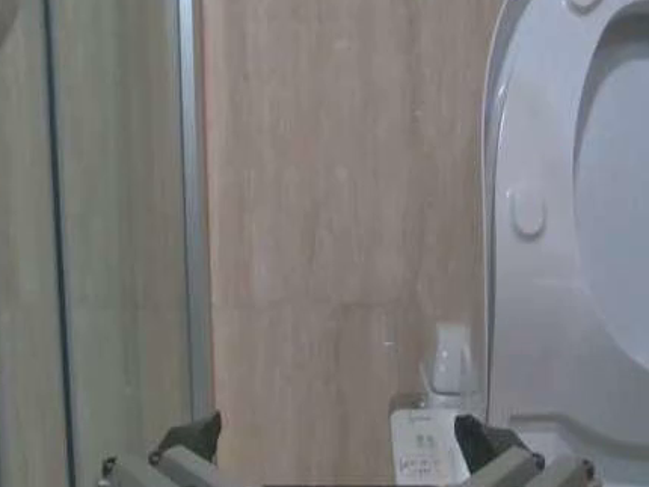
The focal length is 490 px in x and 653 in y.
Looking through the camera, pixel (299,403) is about 32.3 inches away.
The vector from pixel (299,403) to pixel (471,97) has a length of 18.4 inches.
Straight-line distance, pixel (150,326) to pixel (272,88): 13.6 inches.
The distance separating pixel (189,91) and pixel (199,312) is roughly 10.5 inches.
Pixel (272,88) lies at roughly 32.3 inches from the camera.
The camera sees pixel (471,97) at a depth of 31.0 inches.
